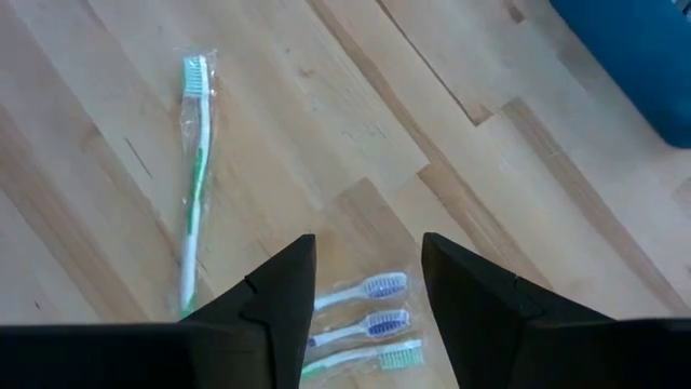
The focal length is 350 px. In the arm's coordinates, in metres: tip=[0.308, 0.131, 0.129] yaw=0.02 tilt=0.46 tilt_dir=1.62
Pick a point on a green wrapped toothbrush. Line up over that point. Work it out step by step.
Green wrapped toothbrush: pixel (194, 184)
Where the gripper would land: (362, 239)
Error right in the picture ≈ -0.116 m
Error up in the picture ≈ 0.039 m
Picture right, in the arm's axes = (cos(yaw), sin(yaw)) = (cos(0.02), sin(0.02)) = (1.000, 0.020)
Picture up, in the arm's axes = (-sin(yaw), cos(yaw)) = (-0.020, 1.000)
Move = error right × picture right + error up × picture up = -0.116 × (1.000, 0.020) + 0.039 × (-0.020, 1.000) = (-0.117, 0.037) m
Target = tip + move = (0.308, 0.131) + (-0.117, 0.037) = (0.191, 0.168) m
Length of the move = √((-0.117)² + 0.037²) = 0.123 m
Lined up already (within 0.02 m)? 0.123 ≥ 0.02, so no
